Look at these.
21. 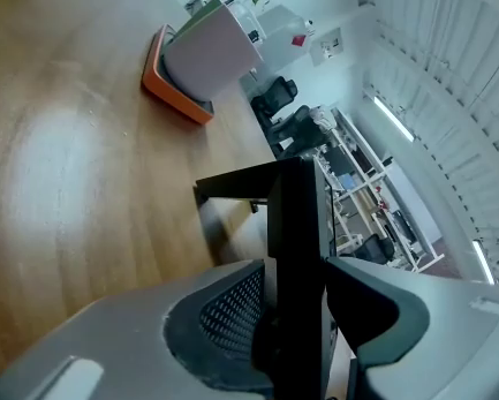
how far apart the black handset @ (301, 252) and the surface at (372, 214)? 3.16 m
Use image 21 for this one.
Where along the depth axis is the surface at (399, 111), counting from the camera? It's about 2.30 m away.
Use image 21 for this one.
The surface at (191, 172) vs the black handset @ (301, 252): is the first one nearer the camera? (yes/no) No.
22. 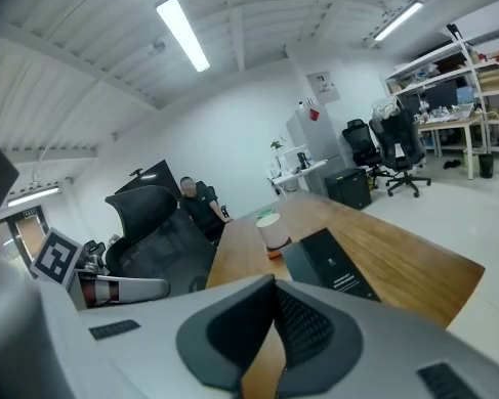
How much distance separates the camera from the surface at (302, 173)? The depth is 1.48 m.
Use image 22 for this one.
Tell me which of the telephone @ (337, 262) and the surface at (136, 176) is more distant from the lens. The farther one is the surface at (136, 176).
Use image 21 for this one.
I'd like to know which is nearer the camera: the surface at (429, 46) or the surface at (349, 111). Pretty sure it's the surface at (429, 46).
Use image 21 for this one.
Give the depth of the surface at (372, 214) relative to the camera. The surface at (372, 214) sits about 2.50 m away.
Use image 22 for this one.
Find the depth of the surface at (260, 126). The surface at (260, 126) sits about 2.34 m away.
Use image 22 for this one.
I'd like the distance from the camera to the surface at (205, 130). It's about 2.38 m away.
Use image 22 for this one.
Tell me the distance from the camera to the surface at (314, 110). It's about 1.84 m away.
